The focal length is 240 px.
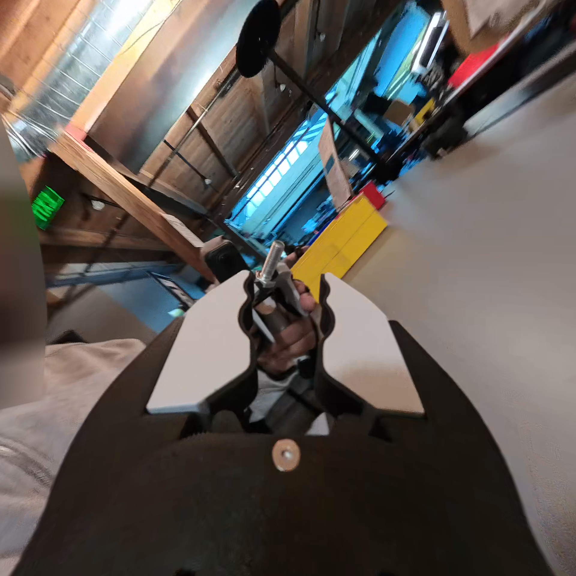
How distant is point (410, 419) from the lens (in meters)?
0.062

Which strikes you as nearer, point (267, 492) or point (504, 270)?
point (267, 492)

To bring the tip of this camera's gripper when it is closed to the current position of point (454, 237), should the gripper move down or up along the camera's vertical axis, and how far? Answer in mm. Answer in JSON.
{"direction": "up", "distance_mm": 56}

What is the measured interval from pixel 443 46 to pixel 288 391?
342.5cm

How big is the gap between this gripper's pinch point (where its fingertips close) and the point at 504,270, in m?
0.184

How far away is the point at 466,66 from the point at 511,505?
267.7 centimetres

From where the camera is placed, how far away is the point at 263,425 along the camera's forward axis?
460 millimetres

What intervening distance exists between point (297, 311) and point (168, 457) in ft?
0.673

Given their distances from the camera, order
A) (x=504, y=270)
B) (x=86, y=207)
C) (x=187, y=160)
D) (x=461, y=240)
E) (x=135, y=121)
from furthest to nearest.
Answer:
(x=187, y=160)
(x=86, y=207)
(x=135, y=121)
(x=461, y=240)
(x=504, y=270)

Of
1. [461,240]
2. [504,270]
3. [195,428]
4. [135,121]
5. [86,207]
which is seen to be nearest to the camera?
[195,428]

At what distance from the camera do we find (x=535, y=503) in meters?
0.097

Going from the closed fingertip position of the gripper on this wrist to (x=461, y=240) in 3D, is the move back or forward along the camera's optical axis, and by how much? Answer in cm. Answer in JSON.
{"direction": "forward", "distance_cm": 13.6}

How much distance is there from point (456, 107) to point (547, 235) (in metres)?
2.480

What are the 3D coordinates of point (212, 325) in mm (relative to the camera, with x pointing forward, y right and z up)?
(90, -28, -14)

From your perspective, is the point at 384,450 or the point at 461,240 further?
the point at 461,240

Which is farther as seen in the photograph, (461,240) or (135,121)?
(135,121)

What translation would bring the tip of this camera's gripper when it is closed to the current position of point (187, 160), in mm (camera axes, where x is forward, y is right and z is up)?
(4292, -1848, 2337)

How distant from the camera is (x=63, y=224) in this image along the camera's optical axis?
318.7 cm

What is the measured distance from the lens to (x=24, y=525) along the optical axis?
0.565 ft

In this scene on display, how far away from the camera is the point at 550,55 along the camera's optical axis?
56.00 inches

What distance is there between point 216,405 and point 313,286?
0.544 m

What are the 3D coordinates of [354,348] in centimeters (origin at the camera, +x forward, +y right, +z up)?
(8.2, 2.2, -2.0)

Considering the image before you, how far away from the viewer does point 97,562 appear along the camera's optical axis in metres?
0.037

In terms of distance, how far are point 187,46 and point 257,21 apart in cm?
110.8

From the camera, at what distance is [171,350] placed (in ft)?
0.258

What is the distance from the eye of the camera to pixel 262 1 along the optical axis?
53.41 inches

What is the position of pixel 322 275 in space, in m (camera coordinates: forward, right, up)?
(0.125, 0.018, 0.006)
